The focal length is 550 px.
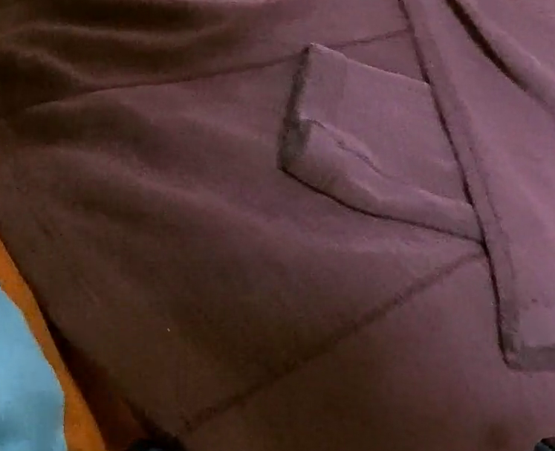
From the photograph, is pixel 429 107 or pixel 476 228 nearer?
pixel 476 228

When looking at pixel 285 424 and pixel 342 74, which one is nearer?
pixel 285 424

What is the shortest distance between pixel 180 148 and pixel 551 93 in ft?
0.588

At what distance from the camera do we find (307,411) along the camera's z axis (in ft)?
0.526

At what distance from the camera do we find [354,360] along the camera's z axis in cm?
17.2

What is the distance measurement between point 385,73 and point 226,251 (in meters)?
0.132

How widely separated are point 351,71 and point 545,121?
9.7 centimetres

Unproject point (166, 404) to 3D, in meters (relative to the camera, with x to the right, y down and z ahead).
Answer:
(-0.034, 0.051, 0.154)

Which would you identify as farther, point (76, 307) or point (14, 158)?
point (14, 158)

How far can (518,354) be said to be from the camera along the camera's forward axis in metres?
0.179

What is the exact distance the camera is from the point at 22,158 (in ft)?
0.637

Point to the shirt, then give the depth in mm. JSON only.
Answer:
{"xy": [345, 153], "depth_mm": 219}

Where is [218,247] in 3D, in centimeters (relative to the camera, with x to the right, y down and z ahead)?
(-2.0, 0.7, 18.6)

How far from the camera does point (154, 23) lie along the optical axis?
243mm

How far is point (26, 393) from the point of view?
0.364ft

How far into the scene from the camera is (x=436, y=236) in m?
0.207

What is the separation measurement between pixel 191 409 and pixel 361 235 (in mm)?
88

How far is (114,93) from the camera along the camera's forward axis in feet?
0.711
